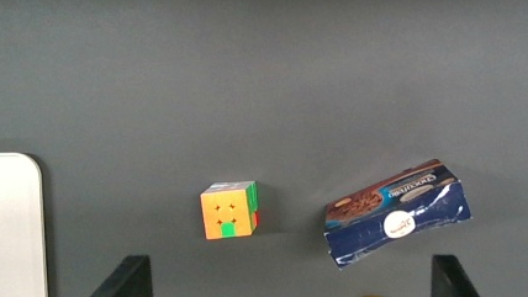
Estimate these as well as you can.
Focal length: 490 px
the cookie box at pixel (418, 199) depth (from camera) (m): 0.53
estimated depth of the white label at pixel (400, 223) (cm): 53
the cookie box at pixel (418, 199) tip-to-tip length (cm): 16
